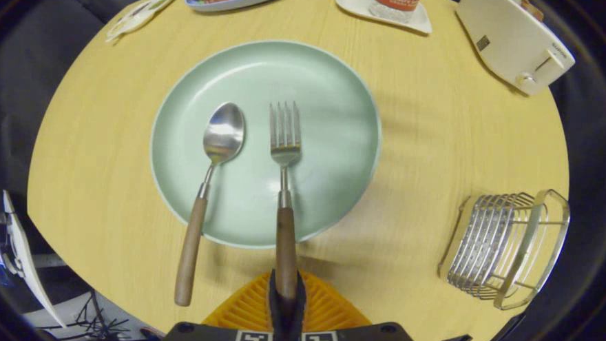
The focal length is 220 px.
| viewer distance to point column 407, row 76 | 20.4cm |
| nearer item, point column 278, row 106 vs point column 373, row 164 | point column 373, row 164 |
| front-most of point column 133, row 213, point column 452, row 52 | point column 133, row 213 |
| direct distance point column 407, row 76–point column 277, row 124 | 15.7cm |
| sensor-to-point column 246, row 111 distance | 19.5cm |
